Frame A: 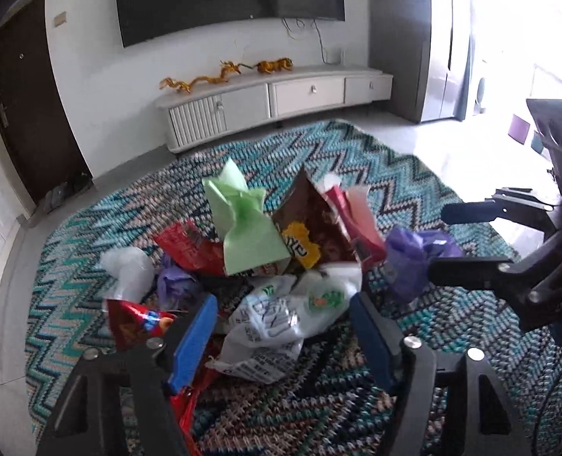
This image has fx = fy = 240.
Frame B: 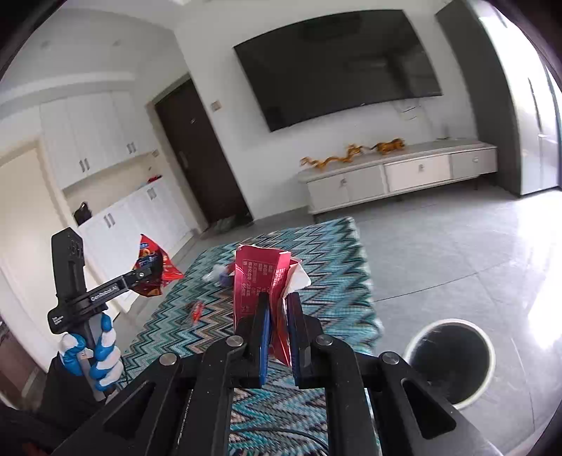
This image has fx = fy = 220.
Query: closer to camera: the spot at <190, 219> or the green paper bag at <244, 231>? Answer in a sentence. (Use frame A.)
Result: Between the green paper bag at <244, 231> and the spot at <190, 219>, the nearer to the camera turns out to be the green paper bag at <244, 231>.
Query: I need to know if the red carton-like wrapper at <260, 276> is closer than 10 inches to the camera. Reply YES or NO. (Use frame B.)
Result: YES.
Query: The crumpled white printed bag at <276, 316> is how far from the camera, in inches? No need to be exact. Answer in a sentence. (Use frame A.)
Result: As far as I can tell, the crumpled white printed bag at <276, 316> is 5 inches from the camera.
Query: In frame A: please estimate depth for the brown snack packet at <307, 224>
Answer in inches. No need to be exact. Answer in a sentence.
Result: The picture puts the brown snack packet at <307, 224> at a depth of 6 inches.
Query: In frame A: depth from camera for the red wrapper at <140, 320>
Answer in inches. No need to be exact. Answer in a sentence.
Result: The scene depth at the red wrapper at <140, 320> is 4 inches.
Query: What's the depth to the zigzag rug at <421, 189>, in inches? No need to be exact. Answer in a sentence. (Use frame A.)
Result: The range from the camera to the zigzag rug at <421, 189> is 10 inches.
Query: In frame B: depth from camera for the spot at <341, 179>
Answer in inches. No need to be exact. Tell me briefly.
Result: The spot at <341, 179> sits 58 inches from the camera.
